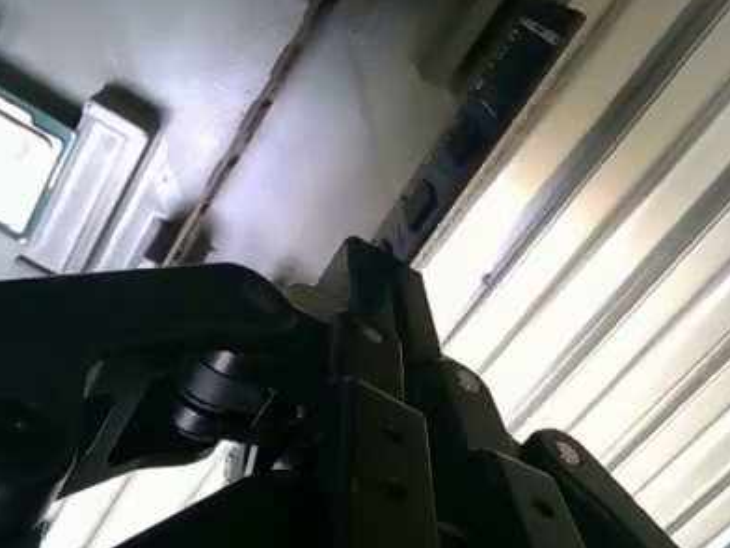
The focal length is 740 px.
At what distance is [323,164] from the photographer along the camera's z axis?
0.201 m

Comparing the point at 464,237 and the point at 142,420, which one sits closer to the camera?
the point at 142,420

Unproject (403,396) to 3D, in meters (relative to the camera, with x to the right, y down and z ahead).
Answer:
(0.006, 0.019, 0.114)

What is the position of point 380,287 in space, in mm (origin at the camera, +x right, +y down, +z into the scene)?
(3, 3, 140)

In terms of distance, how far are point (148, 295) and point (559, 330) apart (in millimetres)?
165

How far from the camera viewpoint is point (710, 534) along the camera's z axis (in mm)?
272

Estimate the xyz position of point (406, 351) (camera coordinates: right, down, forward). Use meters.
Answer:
(0.007, 0.013, 0.123)

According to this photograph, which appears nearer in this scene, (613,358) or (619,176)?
(619,176)

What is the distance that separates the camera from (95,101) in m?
0.186

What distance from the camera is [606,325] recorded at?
0.768ft

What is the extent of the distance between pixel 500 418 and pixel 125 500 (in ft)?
0.643

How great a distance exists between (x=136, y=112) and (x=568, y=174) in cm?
12.1

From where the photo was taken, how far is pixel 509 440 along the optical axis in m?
0.109

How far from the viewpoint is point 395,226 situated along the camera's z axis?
16.5 centimetres

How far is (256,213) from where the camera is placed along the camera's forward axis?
207 millimetres

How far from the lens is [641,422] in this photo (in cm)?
25.0

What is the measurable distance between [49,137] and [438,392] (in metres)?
0.130

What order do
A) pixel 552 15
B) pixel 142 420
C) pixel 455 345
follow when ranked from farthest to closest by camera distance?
pixel 455 345 → pixel 552 15 → pixel 142 420

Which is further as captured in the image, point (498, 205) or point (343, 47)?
point (498, 205)

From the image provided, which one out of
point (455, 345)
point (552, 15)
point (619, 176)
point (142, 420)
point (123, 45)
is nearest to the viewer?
point (142, 420)

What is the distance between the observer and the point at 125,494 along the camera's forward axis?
0.264 m

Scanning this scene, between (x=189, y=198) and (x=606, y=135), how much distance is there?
0.117 m

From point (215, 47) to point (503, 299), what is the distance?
11.2 centimetres
